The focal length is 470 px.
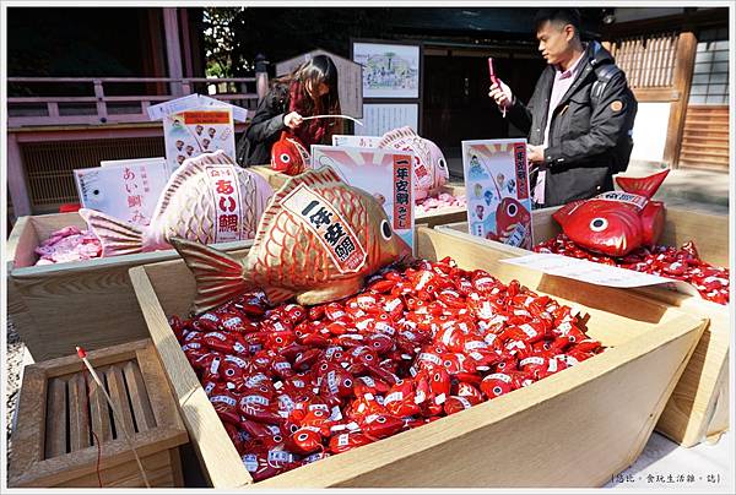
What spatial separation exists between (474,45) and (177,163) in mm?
8655

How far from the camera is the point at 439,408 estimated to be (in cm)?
105

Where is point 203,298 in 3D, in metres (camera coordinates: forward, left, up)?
(1.61, 0.56, -0.17)

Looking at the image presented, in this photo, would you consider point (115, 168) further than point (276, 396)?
Yes

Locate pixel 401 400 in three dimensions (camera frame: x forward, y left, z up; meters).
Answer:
(1.06, -0.08, -0.34)

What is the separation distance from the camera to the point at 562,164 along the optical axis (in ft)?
8.13

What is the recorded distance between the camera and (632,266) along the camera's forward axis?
2002 millimetres

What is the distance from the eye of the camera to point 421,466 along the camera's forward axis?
0.77 meters

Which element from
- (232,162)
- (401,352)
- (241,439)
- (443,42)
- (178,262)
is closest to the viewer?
(241,439)

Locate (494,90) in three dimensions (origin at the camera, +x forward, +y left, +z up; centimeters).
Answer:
(260, -70, 87)

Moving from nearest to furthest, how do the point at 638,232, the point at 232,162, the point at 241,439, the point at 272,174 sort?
1. the point at 241,439
2. the point at 638,232
3. the point at 232,162
4. the point at 272,174

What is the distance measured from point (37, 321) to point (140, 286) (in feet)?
1.48

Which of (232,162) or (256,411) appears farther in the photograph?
(232,162)

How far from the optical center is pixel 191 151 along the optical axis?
107 inches

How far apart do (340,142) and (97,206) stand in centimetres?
125

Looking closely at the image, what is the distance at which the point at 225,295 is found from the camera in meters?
1.64

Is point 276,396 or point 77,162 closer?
point 276,396

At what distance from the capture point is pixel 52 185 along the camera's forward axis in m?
6.03

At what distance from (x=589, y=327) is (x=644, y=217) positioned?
92 cm

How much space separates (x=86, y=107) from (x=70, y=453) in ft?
27.4

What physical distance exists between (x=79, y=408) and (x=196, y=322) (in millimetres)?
433

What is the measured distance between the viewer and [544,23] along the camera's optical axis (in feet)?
7.59

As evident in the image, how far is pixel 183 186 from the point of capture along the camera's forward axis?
76.6 inches
